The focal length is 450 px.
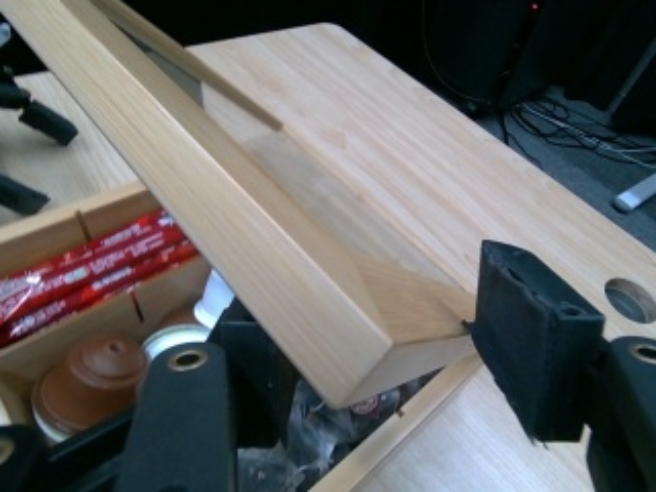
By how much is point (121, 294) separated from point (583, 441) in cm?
30.9

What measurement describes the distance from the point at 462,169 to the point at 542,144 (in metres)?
1.464

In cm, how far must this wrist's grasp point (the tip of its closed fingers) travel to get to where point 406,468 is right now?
21.0

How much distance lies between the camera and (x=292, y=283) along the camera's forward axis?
2.73 inches

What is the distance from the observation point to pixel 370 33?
1.542 m

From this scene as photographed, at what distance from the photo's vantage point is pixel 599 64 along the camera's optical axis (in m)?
1.851

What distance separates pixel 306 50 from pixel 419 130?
0.204 m

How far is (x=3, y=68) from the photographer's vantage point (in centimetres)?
38.0

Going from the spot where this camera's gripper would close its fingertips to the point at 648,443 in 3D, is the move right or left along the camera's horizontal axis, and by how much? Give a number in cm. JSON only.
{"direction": "right", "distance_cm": 2.3}

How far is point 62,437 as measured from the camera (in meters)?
0.214

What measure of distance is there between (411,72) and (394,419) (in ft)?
5.569

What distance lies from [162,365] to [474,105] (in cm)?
180.5

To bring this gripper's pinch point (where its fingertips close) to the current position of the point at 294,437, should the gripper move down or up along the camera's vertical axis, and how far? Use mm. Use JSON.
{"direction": "down", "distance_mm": 86}

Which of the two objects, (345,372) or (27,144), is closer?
(345,372)

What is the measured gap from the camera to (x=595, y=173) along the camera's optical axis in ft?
5.380

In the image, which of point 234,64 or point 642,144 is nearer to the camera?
point 234,64

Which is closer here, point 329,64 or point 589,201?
point 329,64

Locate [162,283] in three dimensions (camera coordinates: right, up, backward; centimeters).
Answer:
(-9.3, -2.1, -25.8)

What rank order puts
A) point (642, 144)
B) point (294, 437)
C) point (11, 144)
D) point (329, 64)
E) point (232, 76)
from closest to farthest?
point (294, 437), point (11, 144), point (232, 76), point (329, 64), point (642, 144)

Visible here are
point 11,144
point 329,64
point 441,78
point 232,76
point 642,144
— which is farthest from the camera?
point 642,144

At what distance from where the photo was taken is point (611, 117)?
74.52 inches

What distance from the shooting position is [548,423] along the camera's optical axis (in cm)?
7.3

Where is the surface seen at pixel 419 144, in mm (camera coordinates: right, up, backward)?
(103, 114, -495)

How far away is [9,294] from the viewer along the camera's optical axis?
0.257 m

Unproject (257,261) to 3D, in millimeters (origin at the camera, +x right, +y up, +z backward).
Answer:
(-11, -2, -72)

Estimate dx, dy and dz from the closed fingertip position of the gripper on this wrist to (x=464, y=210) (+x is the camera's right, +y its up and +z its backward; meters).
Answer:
(0.120, 0.042, -0.323)

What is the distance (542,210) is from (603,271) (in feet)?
0.281
